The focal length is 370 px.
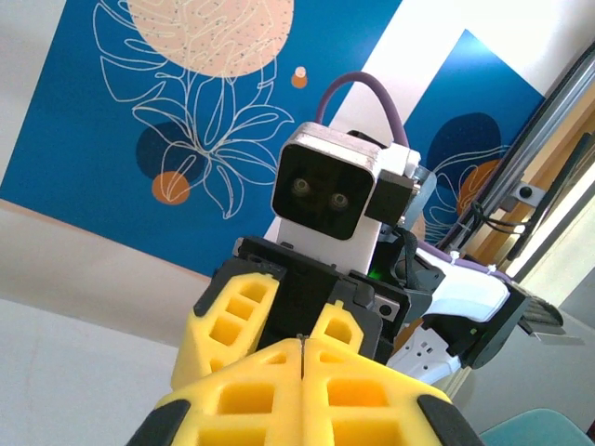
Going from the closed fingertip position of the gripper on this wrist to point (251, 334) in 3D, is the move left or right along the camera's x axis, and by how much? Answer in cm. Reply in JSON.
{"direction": "left", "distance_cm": 1.9}

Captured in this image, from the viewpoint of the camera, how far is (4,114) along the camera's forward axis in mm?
530

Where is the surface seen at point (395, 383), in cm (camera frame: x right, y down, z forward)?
(1.8, 3.0, 6.8)

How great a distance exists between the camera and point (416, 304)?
0.29 metres

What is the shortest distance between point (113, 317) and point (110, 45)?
1.572ft

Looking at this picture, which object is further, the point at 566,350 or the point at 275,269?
the point at 566,350

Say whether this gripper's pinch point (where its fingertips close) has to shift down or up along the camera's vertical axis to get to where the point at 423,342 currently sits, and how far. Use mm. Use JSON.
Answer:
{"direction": "down", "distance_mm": 124}

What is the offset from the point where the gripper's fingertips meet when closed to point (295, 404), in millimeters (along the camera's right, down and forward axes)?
(-2, -4, -31)

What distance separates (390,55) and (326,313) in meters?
0.58

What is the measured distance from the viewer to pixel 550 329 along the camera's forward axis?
731 millimetres

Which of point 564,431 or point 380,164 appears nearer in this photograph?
point 380,164

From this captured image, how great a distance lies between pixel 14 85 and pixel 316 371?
646 mm

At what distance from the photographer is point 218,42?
55.3 cm

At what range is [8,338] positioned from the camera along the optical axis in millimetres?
520

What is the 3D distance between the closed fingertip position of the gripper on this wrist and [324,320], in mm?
59

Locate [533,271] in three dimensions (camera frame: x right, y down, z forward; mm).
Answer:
(1222, 257, 1883)

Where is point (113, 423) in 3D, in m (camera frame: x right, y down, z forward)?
(-0.251, 0.274, 0.493)

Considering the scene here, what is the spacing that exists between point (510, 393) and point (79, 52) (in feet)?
8.03

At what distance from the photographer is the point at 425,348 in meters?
0.47

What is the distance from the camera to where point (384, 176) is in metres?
0.15

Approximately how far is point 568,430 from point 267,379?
1.82m

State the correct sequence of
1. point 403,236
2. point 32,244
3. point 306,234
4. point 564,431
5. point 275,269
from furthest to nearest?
1. point 564,431
2. point 32,244
3. point 403,236
4. point 306,234
5. point 275,269

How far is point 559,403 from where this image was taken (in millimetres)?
2158

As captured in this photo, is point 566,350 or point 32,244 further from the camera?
point 566,350

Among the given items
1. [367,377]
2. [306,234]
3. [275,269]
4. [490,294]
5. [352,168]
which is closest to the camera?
[367,377]

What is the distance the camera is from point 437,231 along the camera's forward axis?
78.0 cm

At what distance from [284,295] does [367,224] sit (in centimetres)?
5.5
